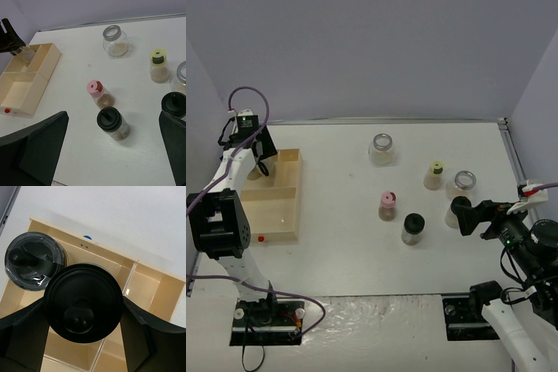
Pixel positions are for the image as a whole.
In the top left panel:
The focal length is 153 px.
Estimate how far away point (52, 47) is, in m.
0.69
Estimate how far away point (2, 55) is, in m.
0.81
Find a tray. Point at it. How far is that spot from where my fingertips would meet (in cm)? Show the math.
Where the fingertips would meet: pixel (112, 113), depth ≈ 14.9 cm
Tray: pixel (13, 91), depth ≈ 72.5 cm
Forward = object depth − fingertip depth = 72.5 − 14.9 = 57.6 cm
Right of the fingertips ≈ -47.6 cm
Down from the fingertips ≈ -2.6 cm
Total distance = √(forward² + right² + down²) = √(57.6² + (-47.6)² + (-2.6)²) = 74.8 cm
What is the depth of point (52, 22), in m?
0.90
